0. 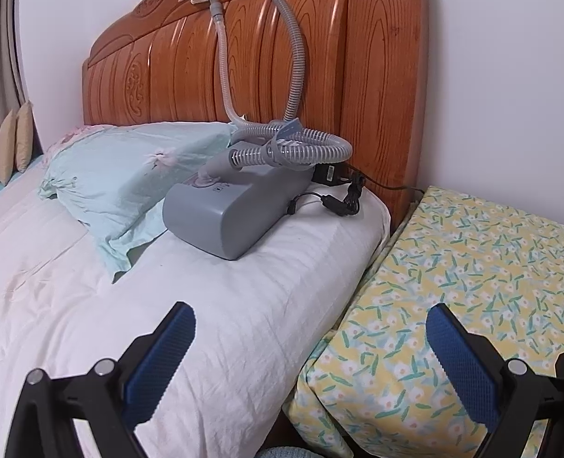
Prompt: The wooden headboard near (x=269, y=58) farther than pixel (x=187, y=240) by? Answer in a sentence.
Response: It's 0.101 m deeper.

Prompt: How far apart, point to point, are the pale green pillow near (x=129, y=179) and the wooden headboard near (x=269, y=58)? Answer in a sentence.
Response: It comes to 0.357 m.

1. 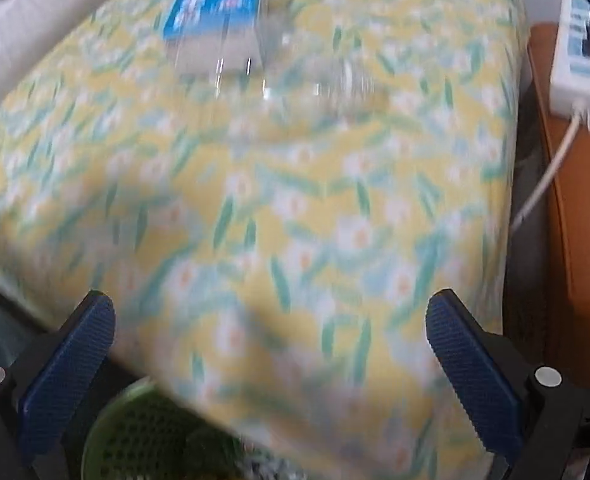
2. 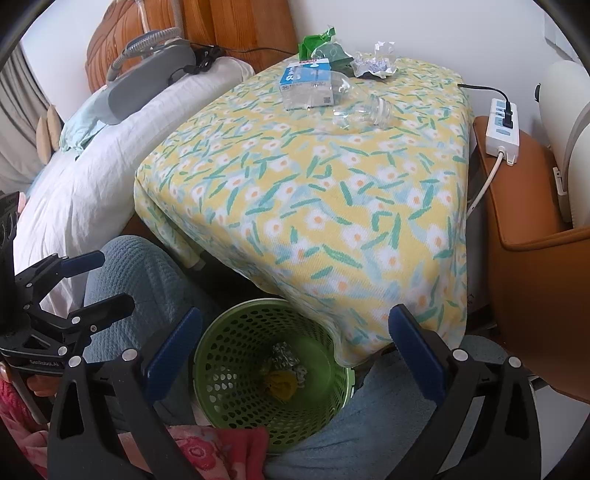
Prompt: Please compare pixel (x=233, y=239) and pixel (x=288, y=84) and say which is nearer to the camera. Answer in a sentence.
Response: I'd say pixel (x=233, y=239).

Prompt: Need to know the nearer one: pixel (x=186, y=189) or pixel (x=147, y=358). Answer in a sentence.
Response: Pretty sure it's pixel (x=147, y=358).

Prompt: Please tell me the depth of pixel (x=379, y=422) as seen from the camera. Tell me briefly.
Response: Close to 0.136 m.

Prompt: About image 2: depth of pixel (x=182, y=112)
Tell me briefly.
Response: Roughly 0.323 m.

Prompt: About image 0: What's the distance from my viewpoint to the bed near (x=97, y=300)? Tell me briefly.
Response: Approximately 0.350 m.

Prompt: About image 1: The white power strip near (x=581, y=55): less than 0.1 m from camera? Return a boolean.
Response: false

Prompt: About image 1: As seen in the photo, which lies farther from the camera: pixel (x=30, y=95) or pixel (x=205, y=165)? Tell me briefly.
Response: Pixel (x=30, y=95), by depth.

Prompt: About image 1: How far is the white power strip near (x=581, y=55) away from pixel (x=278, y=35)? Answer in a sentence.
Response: The distance is about 0.270 m.

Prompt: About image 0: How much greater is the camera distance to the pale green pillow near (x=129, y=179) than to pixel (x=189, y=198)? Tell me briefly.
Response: Roughly 0.070 m farther from the camera.

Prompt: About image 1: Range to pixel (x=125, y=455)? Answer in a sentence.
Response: I'd estimate 0.399 m.

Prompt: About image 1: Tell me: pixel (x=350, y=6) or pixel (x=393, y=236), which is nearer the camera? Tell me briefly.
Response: Pixel (x=393, y=236), it seems.

